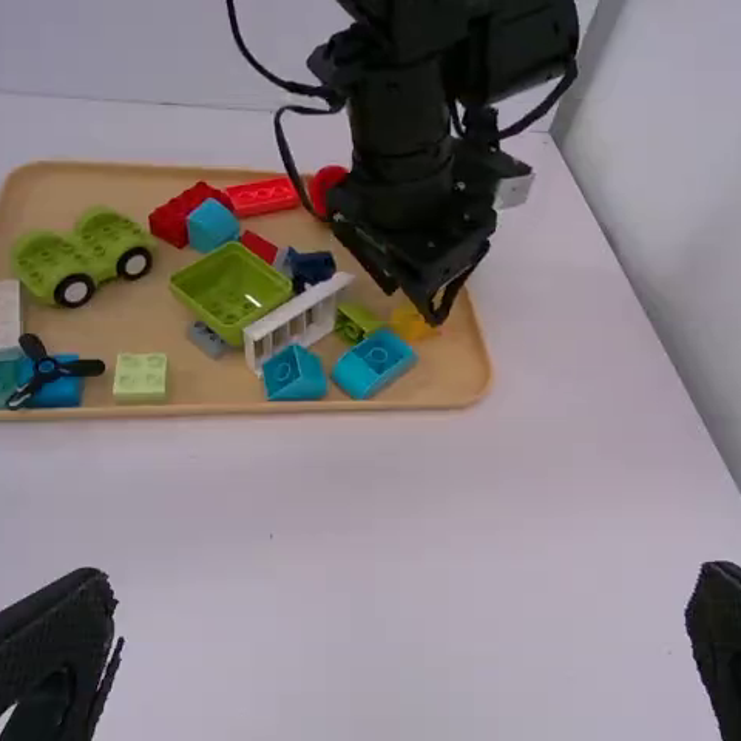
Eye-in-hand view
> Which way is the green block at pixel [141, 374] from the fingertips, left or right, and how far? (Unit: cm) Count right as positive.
-17.3
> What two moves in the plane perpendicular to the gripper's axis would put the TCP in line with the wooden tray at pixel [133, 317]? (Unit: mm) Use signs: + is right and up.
[-202, -82]
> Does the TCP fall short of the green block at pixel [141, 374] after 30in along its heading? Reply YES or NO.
NO
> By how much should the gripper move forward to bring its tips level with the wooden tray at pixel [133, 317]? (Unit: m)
0.352
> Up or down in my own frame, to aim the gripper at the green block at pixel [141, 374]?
down
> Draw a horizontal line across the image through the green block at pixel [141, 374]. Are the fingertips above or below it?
below
